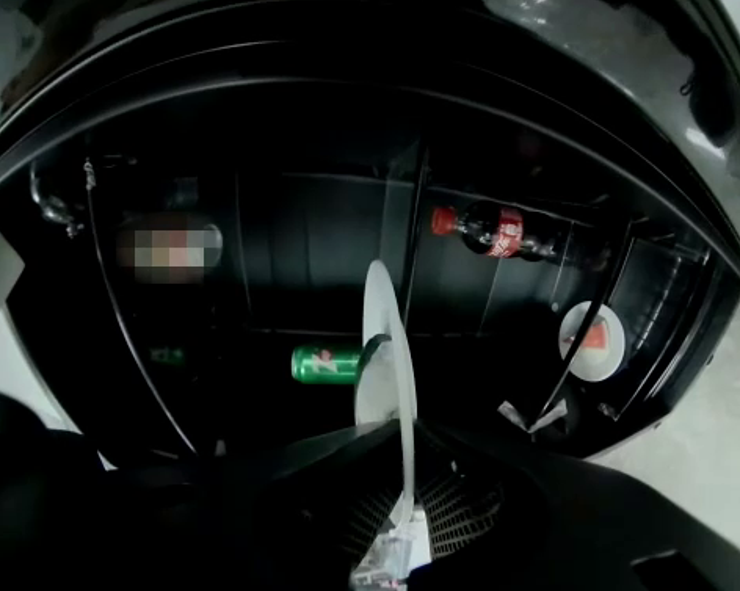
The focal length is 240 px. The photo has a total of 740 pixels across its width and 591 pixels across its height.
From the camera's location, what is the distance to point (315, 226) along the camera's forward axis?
0.335m

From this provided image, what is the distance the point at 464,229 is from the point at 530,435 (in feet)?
0.934

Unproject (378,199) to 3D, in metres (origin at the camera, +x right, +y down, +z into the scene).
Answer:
(0.010, -0.136, 0.327)

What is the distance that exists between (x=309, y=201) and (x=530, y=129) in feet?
0.973

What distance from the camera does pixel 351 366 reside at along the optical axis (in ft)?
1.014

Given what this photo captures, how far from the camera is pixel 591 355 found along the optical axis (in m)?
0.296

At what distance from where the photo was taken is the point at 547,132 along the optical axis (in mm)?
66

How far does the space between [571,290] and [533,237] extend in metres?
0.284

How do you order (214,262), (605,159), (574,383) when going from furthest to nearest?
(574,383) → (214,262) → (605,159)

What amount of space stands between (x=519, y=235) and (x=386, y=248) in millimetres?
175

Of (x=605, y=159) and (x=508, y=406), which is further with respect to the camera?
(x=508, y=406)

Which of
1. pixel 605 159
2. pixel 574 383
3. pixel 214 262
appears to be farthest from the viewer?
pixel 574 383

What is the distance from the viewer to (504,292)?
0.388 meters

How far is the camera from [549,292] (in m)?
0.404

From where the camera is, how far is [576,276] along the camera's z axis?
14.41 inches

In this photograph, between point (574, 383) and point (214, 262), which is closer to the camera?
point (214, 262)

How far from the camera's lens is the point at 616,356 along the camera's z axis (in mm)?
251

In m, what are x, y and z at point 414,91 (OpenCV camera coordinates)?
(0.012, -0.068, 0.065)

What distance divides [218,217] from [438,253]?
12.55 inches

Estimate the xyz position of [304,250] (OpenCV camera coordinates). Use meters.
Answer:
(-0.096, -0.067, 0.347)

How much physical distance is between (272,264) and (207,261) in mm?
103

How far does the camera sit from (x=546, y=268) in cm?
38.5
